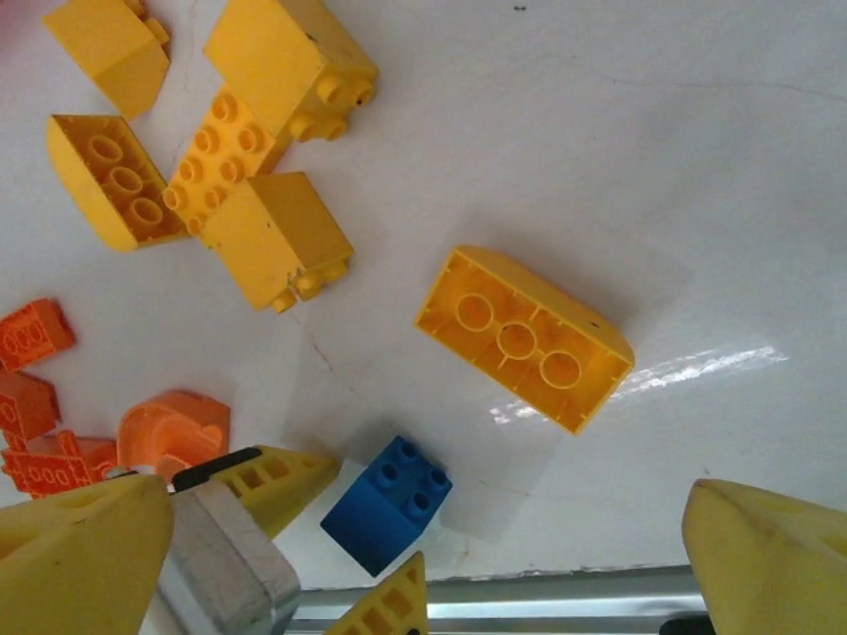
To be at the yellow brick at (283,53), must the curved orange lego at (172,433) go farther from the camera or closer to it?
closer
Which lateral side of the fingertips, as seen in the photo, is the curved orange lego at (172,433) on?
left
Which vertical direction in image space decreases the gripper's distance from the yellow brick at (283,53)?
up
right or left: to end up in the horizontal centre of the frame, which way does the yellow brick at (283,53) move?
right
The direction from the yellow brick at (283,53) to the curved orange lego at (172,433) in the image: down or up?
down
